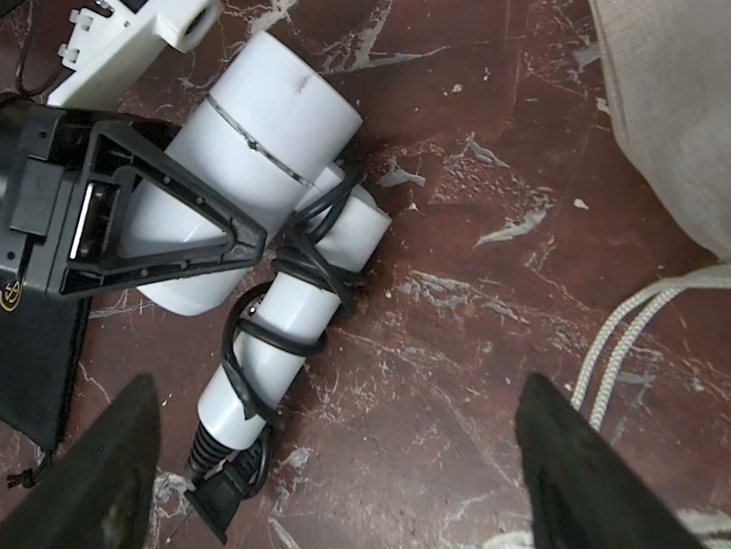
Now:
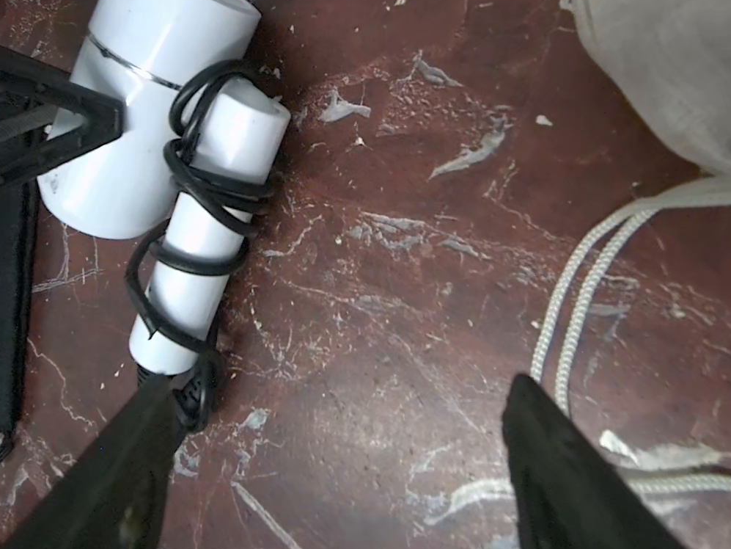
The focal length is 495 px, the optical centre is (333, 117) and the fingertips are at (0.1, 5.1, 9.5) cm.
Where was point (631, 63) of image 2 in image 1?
[658, 164]
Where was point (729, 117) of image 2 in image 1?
out of view
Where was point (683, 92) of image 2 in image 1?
[701, 191]
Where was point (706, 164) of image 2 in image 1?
[720, 253]
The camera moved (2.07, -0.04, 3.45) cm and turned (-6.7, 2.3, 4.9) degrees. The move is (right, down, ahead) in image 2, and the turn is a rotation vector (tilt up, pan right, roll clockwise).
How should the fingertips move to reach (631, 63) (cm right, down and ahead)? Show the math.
In image 1: (658, 164)
Lens distortion: small, but non-square pixels can throw off triangulation
Estimated depth ~ 12.2 cm
Right of the camera = (x - centre x) * depth / focal length = (631 - 333) * 12.2 / 495 = 7.3 cm
Down from the camera = (y - centre y) * depth / focal length = (63 - 117) * 12.2 / 495 = -1.3 cm
From the fingertips = (right, down, depth) - fingertips = (7.3, -1.3, 12.2) - (0.1, 5.1, 9.5) = (7.2, -6.4, 2.7) cm
Would the fingertips close on that exact spot? no
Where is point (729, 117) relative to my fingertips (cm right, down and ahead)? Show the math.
In image 1: out of view, so can't triangulate
Estimated depth ~ 10.5 cm
Right of the camera = (x - centre x) * depth / focal length = (729 - 333) * 10.5 / 495 = 8.4 cm
Down from the camera = (y - centre y) * depth / focal length = (117 - 117) * 10.5 / 495 = 0.0 cm
From the fingertips = (right, down, depth) - fingertips = (8.4, 0.0, 10.5) - (0.1, 5.1, 9.5) = (8.3, -5.1, 1.0) cm
Would the fingertips close on that exact spot? no
